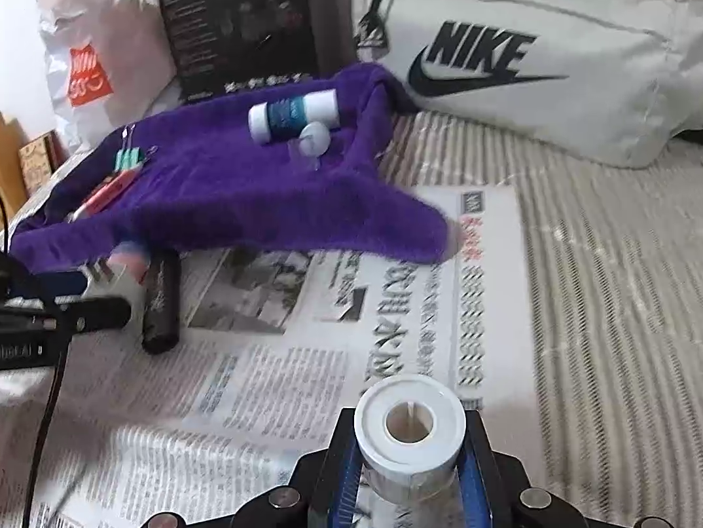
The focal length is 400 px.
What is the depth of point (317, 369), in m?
0.17
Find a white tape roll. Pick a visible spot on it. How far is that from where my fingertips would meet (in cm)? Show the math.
Where the fingertips would meet: at (413, 430), depth ~ 12.9 cm
White tape roll: at (410, 424), depth ~ 10.8 cm
Forward = object depth - fingertip depth = 10.8 - 12.9 = -2.1 cm
Right of the fingertips ~ -0.1 cm
Down from the fingertips ~ -0.8 cm
Total distance = sqrt(forward**2 + right**2 + down**2) = sqrt((-2.1)**2 + (-0.1)**2 + (-0.8)**2) = 2.2 cm
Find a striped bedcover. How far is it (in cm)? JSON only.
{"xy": [702, 394], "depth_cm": 15.1}
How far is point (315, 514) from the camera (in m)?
0.07
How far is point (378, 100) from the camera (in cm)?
29.0
